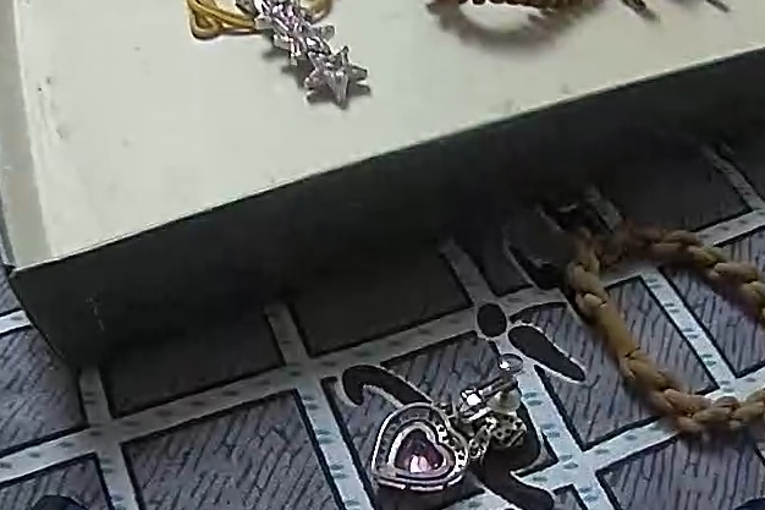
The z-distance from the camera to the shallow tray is 18cm.
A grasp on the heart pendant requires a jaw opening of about 2cm.
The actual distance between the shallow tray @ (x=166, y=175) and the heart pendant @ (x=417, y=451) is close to 10cm.
